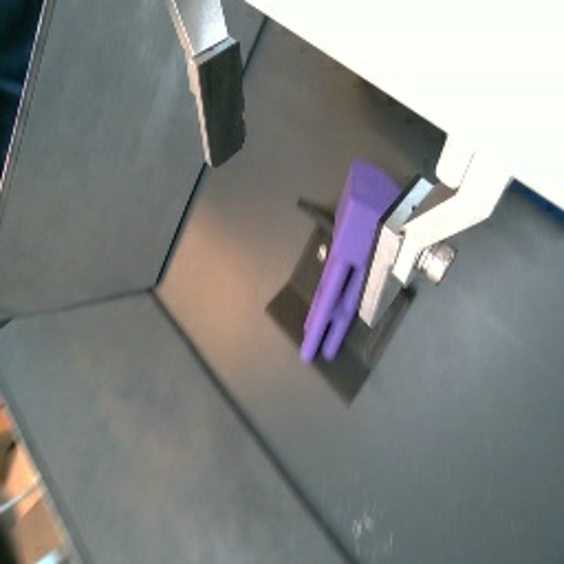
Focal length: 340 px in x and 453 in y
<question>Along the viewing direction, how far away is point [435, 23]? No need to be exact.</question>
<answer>7 cm from the camera.</answer>
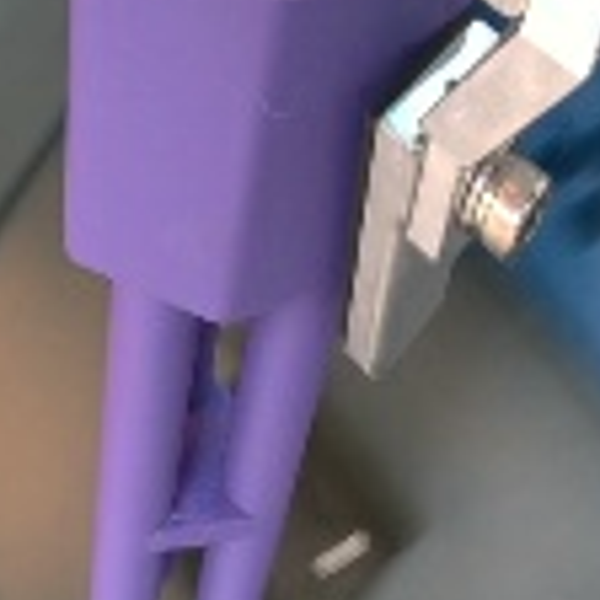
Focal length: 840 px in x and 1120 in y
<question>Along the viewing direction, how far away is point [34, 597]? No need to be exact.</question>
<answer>50 cm from the camera.</answer>
